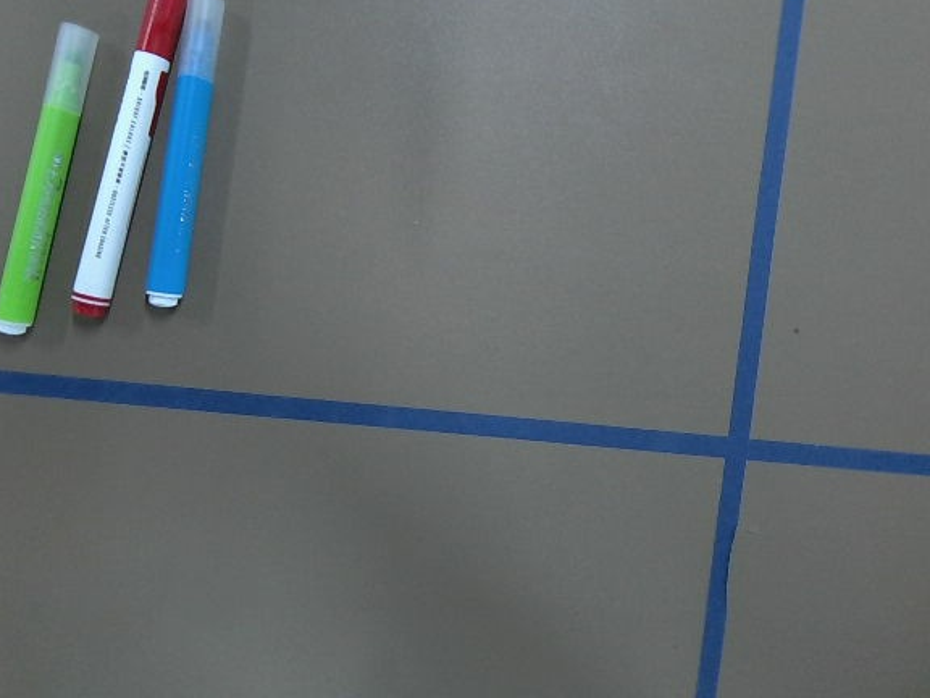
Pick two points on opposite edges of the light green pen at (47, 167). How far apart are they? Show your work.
Real size ≈ 13.5 cm
Opposite edges: (10, 333), (80, 26)
Apparent size = √((80 − 10)² + (333 − 26)²) = 315 px
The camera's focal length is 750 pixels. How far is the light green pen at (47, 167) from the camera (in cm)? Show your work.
Depth = focal length × real size ÷ apparent size = 750 × 13.5 ÷ 315 = 32.1 cm
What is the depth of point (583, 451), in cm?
34.2
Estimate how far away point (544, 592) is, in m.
0.344
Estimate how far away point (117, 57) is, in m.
0.326
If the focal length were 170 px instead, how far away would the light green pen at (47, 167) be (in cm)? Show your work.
Depth = focal length × real size ÷ apparent size = 170 × 13.5 ÷ 315 = 7.3 cm
